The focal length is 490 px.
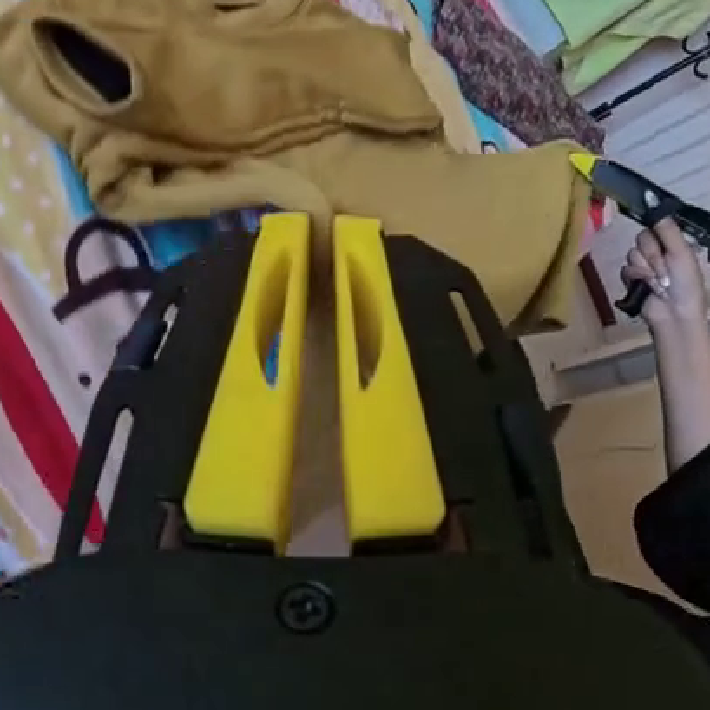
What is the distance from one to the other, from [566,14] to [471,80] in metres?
1.39

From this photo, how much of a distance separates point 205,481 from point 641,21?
2.31m

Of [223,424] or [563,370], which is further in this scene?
[563,370]

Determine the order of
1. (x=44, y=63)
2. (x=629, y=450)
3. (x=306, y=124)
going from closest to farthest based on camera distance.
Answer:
1. (x=44, y=63)
2. (x=306, y=124)
3. (x=629, y=450)

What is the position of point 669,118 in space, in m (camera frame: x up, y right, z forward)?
(1.021, 1.533, 1.869)

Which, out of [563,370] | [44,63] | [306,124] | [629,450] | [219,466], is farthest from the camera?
[563,370]

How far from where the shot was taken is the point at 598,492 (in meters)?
1.26

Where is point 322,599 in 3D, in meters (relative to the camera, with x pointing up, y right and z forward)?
(-0.030, -0.004, 0.057)

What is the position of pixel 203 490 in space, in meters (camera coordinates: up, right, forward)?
(-0.021, -0.022, 0.070)

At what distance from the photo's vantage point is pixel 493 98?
76.6cm

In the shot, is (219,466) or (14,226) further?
(14,226)

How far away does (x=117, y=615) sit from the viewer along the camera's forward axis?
0.169 feet

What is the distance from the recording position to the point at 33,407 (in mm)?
231

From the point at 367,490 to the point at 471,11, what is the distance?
101.5 cm

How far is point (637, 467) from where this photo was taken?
1.26 meters

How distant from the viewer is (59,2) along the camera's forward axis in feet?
0.79

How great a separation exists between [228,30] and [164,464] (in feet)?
1.46

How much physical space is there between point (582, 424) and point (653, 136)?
145.0 centimetres

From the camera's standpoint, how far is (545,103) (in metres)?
0.88

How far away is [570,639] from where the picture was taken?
0.05 m

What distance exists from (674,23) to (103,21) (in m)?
2.26

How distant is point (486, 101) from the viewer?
0.75 meters

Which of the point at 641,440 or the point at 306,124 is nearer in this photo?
the point at 306,124
